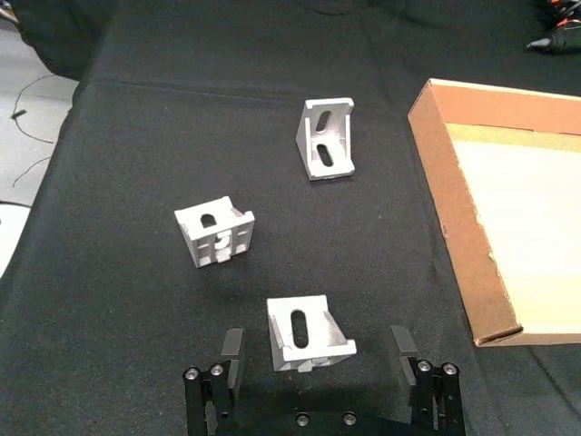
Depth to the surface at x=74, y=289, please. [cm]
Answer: 19.8
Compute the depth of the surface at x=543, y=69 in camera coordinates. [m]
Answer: 0.403
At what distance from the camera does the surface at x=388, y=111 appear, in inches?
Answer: 12.4
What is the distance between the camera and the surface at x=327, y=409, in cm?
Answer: 19.1
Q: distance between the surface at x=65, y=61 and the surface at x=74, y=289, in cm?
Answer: 117.3
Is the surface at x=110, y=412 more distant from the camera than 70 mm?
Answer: yes
